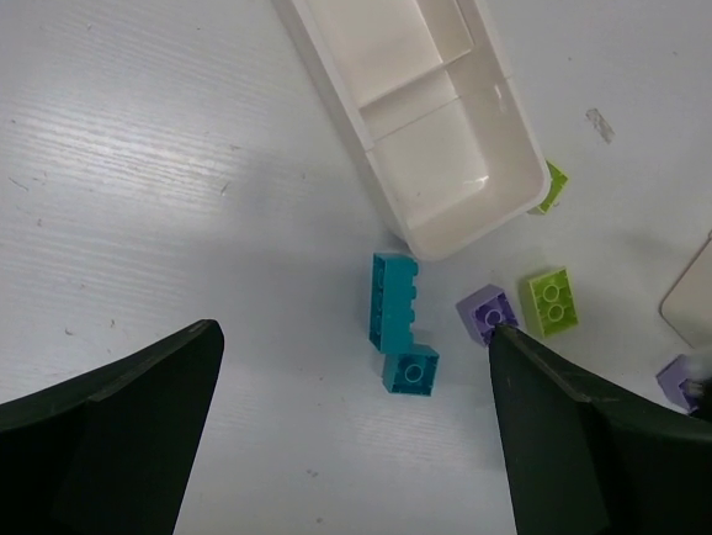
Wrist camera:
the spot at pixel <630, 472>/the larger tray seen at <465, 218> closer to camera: spot at pixel <630, 472>
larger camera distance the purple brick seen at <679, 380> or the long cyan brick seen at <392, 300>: purple brick
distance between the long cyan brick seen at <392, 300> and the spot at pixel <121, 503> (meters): 0.230
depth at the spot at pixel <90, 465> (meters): 0.084
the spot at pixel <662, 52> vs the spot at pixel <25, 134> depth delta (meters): 0.082
